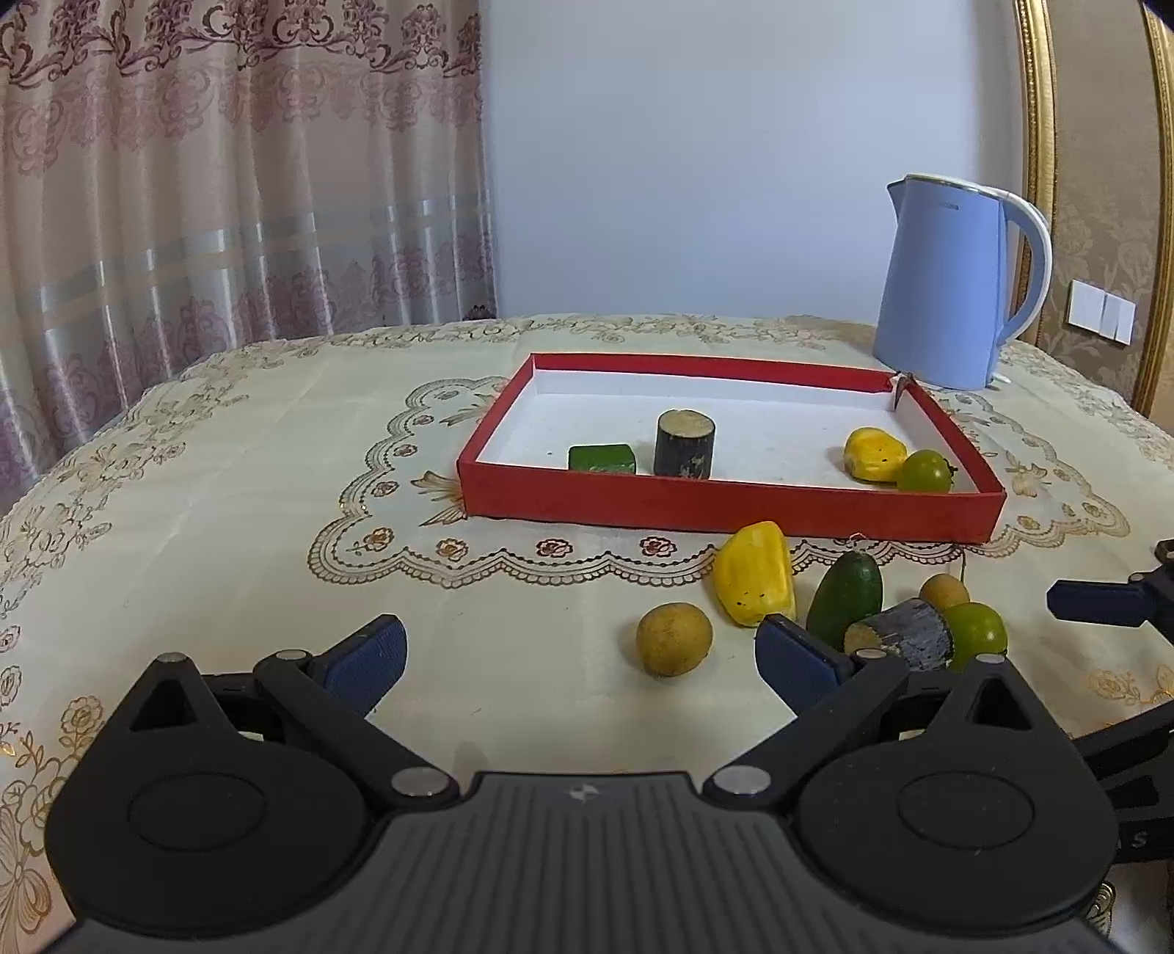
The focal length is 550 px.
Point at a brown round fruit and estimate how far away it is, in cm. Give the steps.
Pixel: (674, 639)
Edges: (635, 644), (713, 636)
Apparent size = √((713 - 635)² + (644 - 636)²) = 78 px
True size ≈ 3.0 cm
Depth = focal length × true size / apparent size = 550 × 3.0 / 78 = 21.2 cm
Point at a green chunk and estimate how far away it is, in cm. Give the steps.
Pixel: (601, 459)
Edges: (567, 459), (635, 459)
Apparent size = 635 - 567 = 68 px
True size ≈ 3.6 cm
Depth = focal length × true size / apparent size = 550 × 3.6 / 68 = 29.1 cm
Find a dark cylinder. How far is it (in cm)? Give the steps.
Pixel: (683, 444)
Edges: (656, 441), (713, 447)
Apparent size = √((713 - 656)² + (447 - 441)²) = 57 px
True size ≈ 3.3 cm
Depth = focal length × true size / apparent size = 550 × 3.3 / 57 = 31.8 cm
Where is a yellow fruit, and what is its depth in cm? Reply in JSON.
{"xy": [871, 455], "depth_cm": 31.9}
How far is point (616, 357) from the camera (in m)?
0.435
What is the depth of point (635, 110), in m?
1.029
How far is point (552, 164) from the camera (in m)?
1.160
